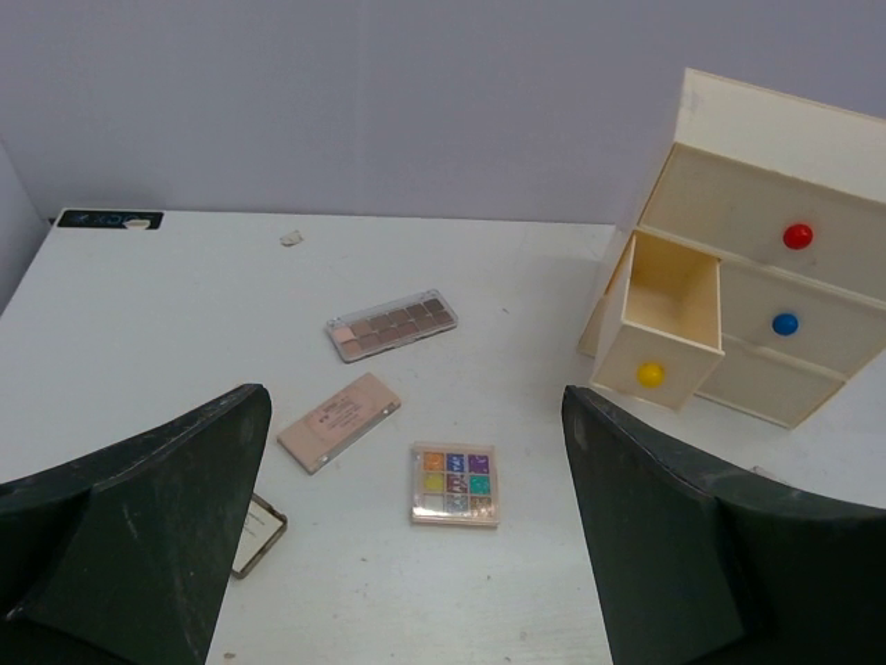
The gap from the gripper tips to the small bright palette seen at column 453, row 477 is around 32.4 centimeters.
The lateral correction needed for the yellow knob seen at column 651, row 374 is to the right.
Relative to the jaws, the side-to-side position of the chest drawer seen at column 795, row 319 is 31.4 centimeters to the right.
